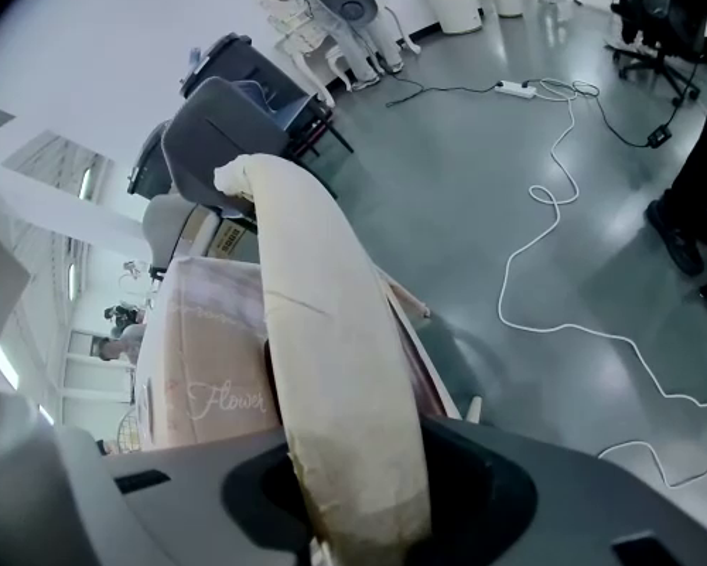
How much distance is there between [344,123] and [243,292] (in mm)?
1607

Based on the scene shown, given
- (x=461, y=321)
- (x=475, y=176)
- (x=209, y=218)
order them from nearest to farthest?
1. (x=461, y=321)
2. (x=475, y=176)
3. (x=209, y=218)

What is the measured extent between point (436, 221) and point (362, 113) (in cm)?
121.3

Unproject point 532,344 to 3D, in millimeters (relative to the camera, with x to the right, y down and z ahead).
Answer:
(533, 173, 489)

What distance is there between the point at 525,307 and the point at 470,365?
25.7 centimetres

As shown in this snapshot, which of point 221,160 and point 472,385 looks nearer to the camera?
point 472,385

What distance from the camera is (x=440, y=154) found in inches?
35.63

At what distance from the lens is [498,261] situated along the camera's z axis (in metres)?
0.625

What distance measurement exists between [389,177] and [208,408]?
3.680 ft

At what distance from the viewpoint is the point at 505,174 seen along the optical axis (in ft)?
2.286

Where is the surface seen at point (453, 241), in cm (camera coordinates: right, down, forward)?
(36.6, -16.3, 74.1)

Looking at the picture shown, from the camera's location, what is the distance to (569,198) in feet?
1.746

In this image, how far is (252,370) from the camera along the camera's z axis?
0.409m

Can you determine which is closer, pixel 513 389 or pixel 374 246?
pixel 513 389

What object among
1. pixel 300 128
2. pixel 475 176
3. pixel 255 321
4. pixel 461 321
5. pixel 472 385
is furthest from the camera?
pixel 300 128

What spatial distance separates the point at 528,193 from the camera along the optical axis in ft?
2.056

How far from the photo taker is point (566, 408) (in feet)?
1.208

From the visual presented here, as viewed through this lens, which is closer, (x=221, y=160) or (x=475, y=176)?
(x=221, y=160)

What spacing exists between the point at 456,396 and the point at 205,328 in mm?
694

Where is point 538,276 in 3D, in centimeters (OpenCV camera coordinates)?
(58.3, -3.7, 53.7)

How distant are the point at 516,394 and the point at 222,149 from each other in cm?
123.0

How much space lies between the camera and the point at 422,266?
0.782 meters

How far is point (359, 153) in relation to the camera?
1.237m
